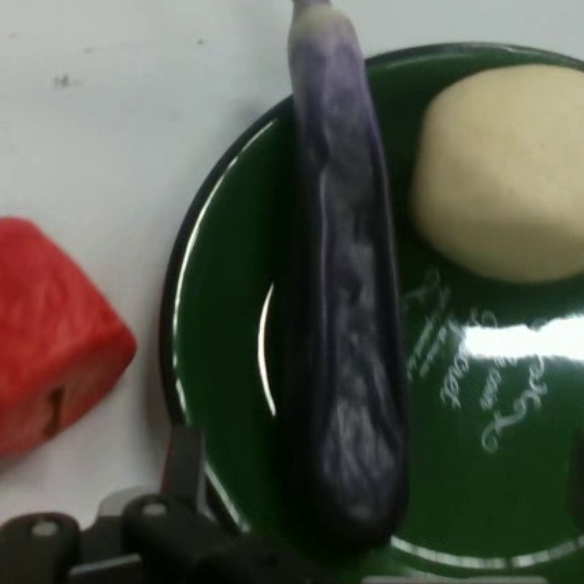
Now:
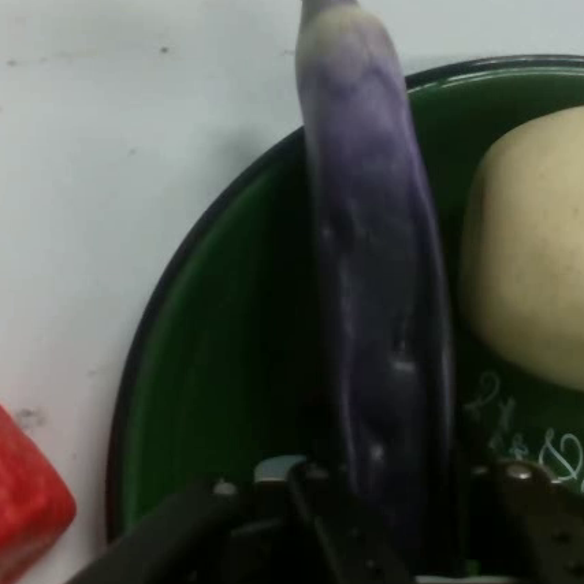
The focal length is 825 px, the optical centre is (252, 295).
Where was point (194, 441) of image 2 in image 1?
[219, 304]
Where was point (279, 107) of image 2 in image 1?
[284, 84]
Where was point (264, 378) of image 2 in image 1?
[269, 267]
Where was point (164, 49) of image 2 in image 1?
[201, 42]
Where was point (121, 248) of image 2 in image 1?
[166, 181]
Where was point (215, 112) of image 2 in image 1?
[236, 87]
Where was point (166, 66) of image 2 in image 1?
[201, 53]
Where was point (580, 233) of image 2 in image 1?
[480, 149]
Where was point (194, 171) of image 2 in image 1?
[221, 128]
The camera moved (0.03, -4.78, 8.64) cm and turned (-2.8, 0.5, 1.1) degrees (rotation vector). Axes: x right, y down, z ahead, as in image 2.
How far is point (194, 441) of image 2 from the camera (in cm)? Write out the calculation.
Match in image 1: (219, 304)
Lens distortion: small
Corrected for the turn = (219, 304) rotated by (2.8, -0.5, -1.1) degrees = (212, 264)
Parallax in y = 264 - 441 = -177 px
Pixels from centre = 264 - 295 = -31 px
Depth = (focal length * move down - pixels from centre * move ahead) / parallax = (825 * (-4.78) - (-31) * 8.64) / (-177) = (-3943.5 - (-267.84)) / (-177) = -3675.66 / (-177) = 20.8 cm
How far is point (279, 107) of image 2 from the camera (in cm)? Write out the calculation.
Match in image 1: (284, 84)
Lens distortion: small
Corrected for the turn = (284, 84) rotated by (2.8, -0.5, -1.1) degrees = (273, 40)
Parallax in y = 40 - 107 = -67 px
Pixels from centre = 40 - 295 = -255 px
Depth = (focal length * move down - pixels from centre * move ahead) / parallax = (825 * (-4.78) - (-255) * 8.64) / (-67) = (-3943.5 - (-2203.2)) / (-67) = -1740.3 / (-67) = 26.0 cm
